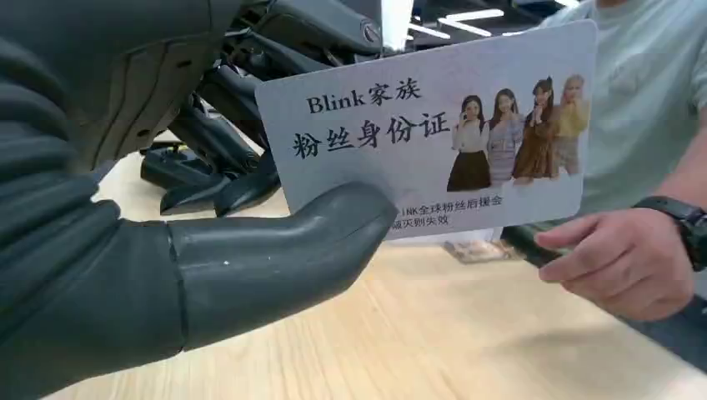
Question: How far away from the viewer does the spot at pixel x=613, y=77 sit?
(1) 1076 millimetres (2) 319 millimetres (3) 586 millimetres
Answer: 3

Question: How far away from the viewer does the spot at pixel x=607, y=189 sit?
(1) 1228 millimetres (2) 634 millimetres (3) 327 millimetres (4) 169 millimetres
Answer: 2

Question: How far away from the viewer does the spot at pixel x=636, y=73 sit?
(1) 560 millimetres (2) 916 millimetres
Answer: 1

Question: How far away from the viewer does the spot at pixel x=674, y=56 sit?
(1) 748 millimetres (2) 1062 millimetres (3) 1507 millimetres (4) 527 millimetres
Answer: 4

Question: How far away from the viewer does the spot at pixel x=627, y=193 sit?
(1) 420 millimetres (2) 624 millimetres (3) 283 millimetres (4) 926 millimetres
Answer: 2

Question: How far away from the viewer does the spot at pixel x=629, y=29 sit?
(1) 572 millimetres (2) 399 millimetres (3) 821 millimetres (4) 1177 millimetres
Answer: 1

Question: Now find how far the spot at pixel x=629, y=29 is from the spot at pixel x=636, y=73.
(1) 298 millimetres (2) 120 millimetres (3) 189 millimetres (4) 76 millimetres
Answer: 4

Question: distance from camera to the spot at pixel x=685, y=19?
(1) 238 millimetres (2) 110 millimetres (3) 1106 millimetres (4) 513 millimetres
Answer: 4

